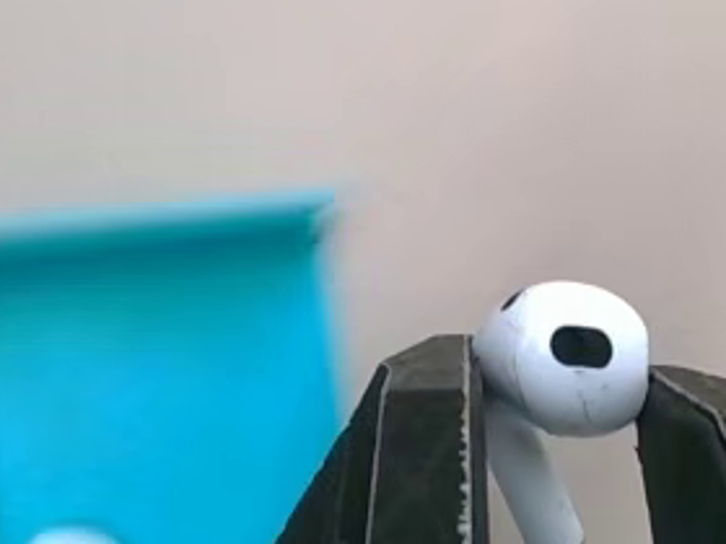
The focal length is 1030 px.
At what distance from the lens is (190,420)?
18.9 centimetres

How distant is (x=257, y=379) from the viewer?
190mm

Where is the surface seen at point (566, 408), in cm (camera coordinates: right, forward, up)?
(1.9, 9.3, -1.3)

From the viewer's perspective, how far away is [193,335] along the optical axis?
0.189 metres

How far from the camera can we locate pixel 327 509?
0.226 feet

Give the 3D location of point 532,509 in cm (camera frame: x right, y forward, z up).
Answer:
(1.9, 11.3, -2.7)

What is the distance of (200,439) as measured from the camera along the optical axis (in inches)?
7.42

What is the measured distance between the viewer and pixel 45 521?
0.598ft

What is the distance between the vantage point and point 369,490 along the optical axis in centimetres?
6.9

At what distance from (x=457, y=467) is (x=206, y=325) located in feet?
0.407

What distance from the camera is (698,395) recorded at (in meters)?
0.084

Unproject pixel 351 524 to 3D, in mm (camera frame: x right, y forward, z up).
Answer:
(-1, 67, -17)

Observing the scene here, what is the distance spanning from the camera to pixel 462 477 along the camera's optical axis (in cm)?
6.9
